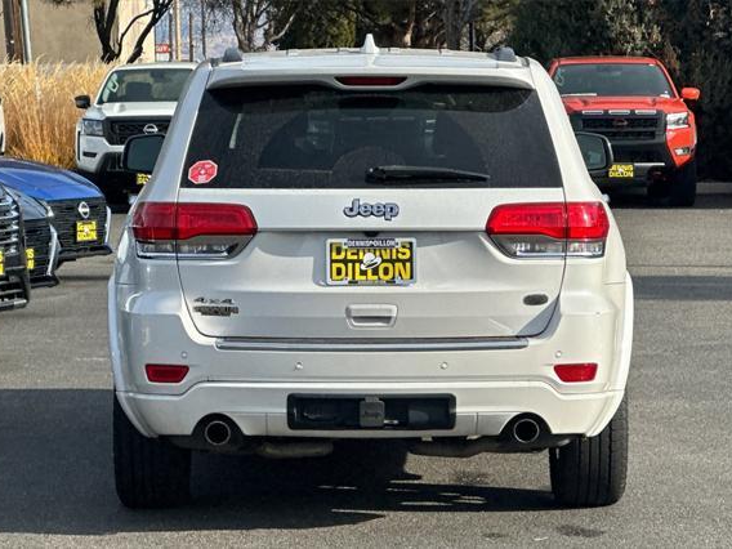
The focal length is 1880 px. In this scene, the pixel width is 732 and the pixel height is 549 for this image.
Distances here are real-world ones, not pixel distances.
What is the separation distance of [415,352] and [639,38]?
2085 cm

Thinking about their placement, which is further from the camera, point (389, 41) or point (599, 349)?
point (389, 41)

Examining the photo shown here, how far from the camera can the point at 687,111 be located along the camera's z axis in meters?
22.5

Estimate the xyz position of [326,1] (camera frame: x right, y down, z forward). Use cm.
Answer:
(-124, -859, 5941)

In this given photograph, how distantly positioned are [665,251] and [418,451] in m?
11.5

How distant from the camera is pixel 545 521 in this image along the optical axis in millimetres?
6981

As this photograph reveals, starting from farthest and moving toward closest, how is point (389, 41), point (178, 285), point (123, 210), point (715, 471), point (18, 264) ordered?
point (389, 41) → point (123, 210) → point (18, 264) → point (715, 471) → point (178, 285)

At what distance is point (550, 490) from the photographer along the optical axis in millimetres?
7516

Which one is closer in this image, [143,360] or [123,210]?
[143,360]

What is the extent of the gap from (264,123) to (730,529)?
2.24 m

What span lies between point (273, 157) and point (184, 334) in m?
0.68

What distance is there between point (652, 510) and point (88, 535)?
2.12 metres

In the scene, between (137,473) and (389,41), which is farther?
(389,41)

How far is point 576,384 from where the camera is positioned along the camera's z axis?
6512 mm

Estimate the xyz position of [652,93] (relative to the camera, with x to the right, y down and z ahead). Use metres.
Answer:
(3.49, -2.21, 22.94)

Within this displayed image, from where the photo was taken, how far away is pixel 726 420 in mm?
9054

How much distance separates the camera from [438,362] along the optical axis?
639 cm

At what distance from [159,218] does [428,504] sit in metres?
1.67

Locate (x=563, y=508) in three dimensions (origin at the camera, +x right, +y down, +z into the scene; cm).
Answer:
(75, 89, 718)

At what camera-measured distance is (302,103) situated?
6.64 metres

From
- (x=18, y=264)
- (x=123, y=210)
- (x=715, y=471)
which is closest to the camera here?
(x=715, y=471)

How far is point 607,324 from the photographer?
657 cm

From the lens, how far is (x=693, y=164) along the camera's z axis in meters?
22.8
